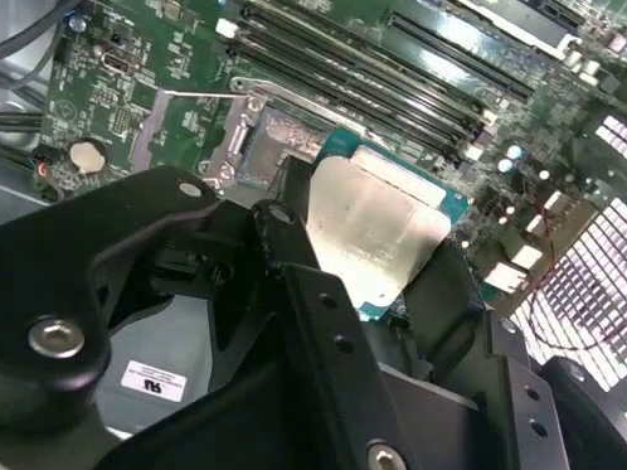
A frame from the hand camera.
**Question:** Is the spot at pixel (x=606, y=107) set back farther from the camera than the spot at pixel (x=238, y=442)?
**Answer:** yes

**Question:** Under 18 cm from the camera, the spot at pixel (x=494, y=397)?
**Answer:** yes

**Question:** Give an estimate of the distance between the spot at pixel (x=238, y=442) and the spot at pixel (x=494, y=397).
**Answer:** 5.2 cm

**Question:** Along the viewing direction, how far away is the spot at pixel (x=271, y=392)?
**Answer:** 7.6 cm

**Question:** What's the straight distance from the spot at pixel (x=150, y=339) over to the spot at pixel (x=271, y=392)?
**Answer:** 21.6 cm

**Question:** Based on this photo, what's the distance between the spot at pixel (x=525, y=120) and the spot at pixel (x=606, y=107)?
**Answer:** 4.4 cm

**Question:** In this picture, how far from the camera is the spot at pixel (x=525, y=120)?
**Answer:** 28.8 cm

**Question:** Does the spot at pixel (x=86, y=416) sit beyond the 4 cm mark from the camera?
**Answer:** yes

